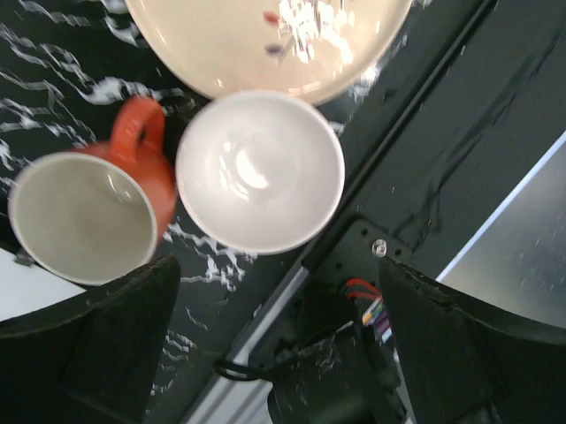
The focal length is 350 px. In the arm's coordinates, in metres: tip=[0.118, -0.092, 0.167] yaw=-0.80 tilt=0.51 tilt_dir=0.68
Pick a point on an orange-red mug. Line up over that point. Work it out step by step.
Orange-red mug: pixel (97, 207)
Spot straight below the gripper: (272, 176)
Offset right in the picture ≈ -0.127 m
Offset up in the picture ≈ -0.012 m
Picture right, in the arm's axes = (cos(yaw), sin(yaw)) = (cos(-0.80), sin(-0.80)) = (0.697, -0.717)
Picture up, in the arm's axes = (-sin(yaw), cos(yaw)) = (0.717, 0.697)
Move = offset right × picture right + offset up × picture up = -0.127 × (0.697, -0.717) + (-0.012) × (0.717, 0.697) = (-0.097, 0.083) m
New position = tip + move = (0.118, -0.092) + (-0.097, 0.083) = (0.021, -0.009) m
Length of the move = √((-0.097)² + 0.083²) = 0.128 m
Lined up before moving (within 0.02 m)? 0.128 ≥ 0.02, so no
